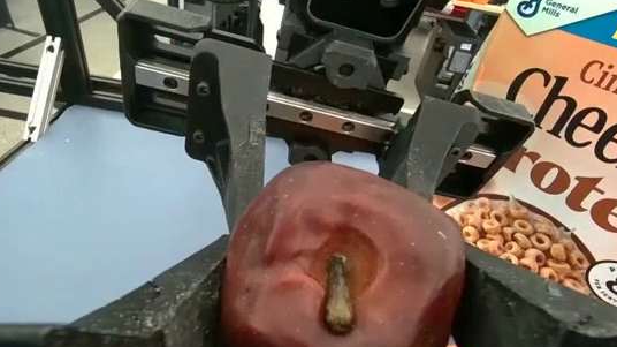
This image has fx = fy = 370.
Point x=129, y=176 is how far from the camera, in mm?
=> That's 463 millimetres.
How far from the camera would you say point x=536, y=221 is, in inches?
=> Point x=536, y=221 sits about 11.7 inches away.
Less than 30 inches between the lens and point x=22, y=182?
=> yes
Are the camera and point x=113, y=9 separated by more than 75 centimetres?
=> no
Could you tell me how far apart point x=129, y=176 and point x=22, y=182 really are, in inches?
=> Looks like 4.6 inches.
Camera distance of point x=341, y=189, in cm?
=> I'd say 8.3 centimetres.
